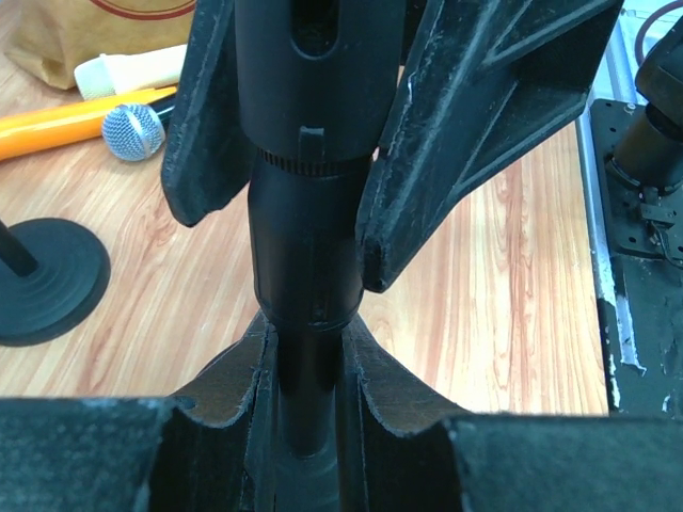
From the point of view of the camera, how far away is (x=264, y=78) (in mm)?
69

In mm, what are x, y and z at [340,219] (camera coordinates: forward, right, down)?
(80, 0, -6)

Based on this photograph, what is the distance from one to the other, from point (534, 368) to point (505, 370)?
2.2 centimetres

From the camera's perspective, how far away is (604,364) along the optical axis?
355 mm

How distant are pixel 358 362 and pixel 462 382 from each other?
0.262 metres

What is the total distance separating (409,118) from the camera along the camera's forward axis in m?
0.065

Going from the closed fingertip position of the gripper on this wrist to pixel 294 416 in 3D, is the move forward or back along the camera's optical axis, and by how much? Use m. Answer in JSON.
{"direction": "back", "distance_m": 0.025}

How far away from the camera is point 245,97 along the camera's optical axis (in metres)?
0.074

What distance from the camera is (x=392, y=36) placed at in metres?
0.069

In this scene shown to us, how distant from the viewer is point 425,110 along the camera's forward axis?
65 millimetres

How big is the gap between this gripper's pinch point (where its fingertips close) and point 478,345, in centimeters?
23.6

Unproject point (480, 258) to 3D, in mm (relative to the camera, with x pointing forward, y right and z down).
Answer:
(395, 116, 2)

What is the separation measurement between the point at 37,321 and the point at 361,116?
0.338m

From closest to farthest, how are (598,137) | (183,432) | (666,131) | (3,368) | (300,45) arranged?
(183,432)
(300,45)
(3,368)
(666,131)
(598,137)

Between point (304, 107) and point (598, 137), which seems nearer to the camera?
point (304, 107)

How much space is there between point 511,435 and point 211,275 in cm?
35.1

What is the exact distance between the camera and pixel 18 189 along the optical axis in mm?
396

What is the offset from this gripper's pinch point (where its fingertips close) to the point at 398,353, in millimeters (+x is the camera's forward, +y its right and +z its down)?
(193, 52, 53)

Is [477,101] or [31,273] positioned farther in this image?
[31,273]

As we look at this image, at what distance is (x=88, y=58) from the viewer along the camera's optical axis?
0.439 meters

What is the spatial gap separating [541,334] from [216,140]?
0.338 meters

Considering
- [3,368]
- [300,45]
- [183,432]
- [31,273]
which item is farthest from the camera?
[31,273]

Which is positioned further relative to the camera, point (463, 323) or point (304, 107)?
point (463, 323)

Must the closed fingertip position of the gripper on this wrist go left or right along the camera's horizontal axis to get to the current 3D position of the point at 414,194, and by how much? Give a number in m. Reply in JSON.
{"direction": "right", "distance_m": 0.021}

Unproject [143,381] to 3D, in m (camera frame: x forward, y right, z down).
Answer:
(0.314, -0.139, 0.088)

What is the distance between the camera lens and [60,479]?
3.0 cm

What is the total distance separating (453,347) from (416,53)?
0.307 metres
